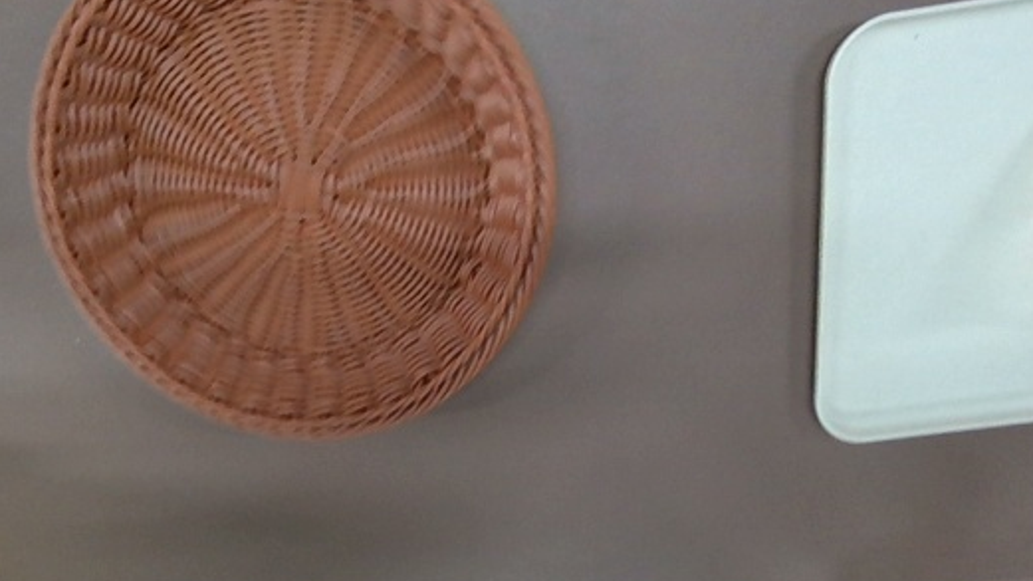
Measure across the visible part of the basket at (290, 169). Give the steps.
Actual span ~ 28.8 cm
Edges: (32, 173), (554, 173)
Span in pixels = 554 - 32 = 522 px
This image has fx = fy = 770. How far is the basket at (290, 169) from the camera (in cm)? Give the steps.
Depth = focal length * actual span / span in pixels = 770 * 28.8 / 522 = 42.5 cm
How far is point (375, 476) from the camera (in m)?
0.55
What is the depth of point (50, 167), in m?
0.43
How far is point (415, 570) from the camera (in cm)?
58.3
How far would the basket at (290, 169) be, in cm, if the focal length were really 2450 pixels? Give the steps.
Depth = focal length * actual span / span in pixels = 2450 * 28.8 / 522 = 135.2 cm
